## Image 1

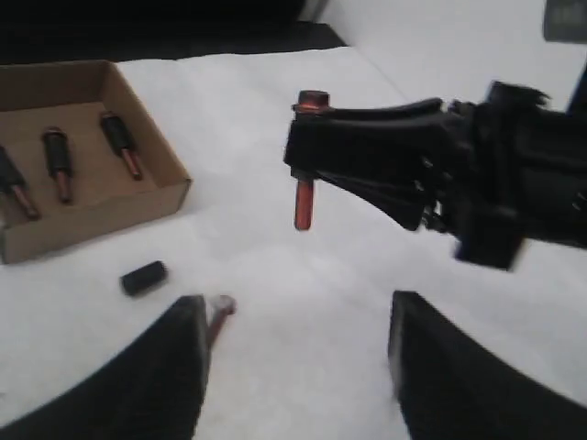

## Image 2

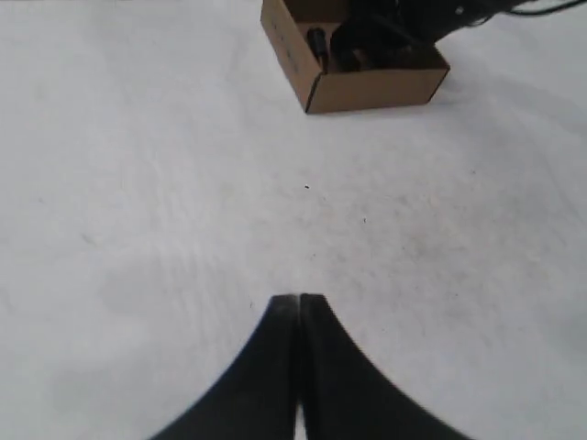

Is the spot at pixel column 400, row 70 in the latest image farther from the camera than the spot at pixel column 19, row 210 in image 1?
Yes

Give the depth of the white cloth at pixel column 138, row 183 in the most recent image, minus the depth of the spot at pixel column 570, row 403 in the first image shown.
10.9 in

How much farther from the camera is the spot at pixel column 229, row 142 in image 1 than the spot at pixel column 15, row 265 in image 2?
8.6 in

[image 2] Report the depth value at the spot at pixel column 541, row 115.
20.5 in

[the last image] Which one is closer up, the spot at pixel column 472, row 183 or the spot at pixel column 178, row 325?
The spot at pixel column 178, row 325

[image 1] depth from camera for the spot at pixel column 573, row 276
25.2 in

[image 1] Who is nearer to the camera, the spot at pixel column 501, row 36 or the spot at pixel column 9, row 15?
The spot at pixel column 9, row 15

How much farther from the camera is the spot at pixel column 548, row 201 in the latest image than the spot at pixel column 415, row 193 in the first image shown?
9.0 in

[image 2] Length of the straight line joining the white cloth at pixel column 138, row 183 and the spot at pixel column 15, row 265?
3.8 in

